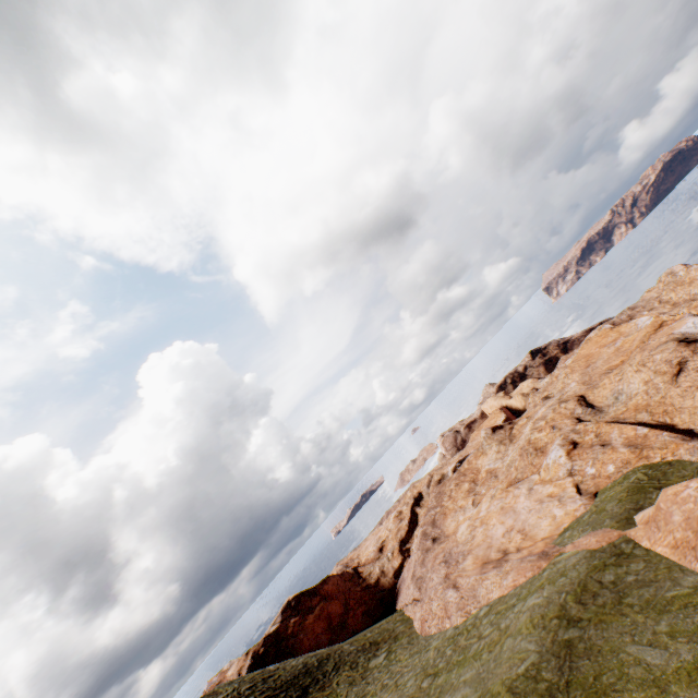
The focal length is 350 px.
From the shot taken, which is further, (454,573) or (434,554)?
(434,554)

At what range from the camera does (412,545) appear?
172ft

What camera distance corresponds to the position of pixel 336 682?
78.8 feet

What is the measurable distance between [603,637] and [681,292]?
57175 mm

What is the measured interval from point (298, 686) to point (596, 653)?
22763 mm

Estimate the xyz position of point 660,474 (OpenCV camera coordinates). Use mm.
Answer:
(17049, 6897, 19109)

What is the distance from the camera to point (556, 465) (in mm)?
27016

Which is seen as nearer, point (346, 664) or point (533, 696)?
point (533, 696)

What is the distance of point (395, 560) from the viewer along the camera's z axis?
50.8m

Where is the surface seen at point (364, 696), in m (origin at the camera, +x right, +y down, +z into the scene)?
(0.93, 20.39, 20.48)

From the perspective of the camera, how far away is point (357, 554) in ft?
221

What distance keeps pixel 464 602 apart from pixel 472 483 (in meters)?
24.0

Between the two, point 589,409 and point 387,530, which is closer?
point 589,409

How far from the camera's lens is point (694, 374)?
23469mm

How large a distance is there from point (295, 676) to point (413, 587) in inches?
454

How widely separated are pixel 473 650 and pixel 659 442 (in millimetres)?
16506

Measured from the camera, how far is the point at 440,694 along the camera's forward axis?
14938 millimetres

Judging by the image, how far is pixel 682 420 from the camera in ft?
75.8

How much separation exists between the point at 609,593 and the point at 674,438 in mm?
13221

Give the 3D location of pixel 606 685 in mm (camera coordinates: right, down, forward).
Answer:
(7142, 9317, 9664)

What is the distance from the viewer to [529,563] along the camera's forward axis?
1966 cm

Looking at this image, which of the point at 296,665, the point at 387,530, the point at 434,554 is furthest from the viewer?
the point at 387,530

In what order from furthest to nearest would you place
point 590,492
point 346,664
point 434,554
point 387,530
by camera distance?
point 387,530, point 434,554, point 346,664, point 590,492
